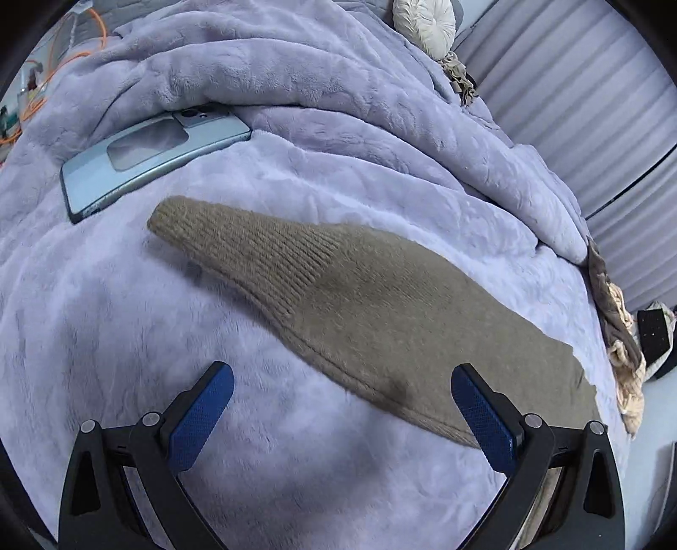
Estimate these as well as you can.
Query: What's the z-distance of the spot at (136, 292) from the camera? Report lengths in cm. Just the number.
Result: 9.4
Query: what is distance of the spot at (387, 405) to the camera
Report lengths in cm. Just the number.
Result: 12.4
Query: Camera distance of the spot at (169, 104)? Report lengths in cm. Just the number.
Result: 13.3
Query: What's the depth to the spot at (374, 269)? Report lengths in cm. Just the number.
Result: 14.3
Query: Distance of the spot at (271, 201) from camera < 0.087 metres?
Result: no
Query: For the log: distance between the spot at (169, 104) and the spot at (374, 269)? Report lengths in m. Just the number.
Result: 0.204
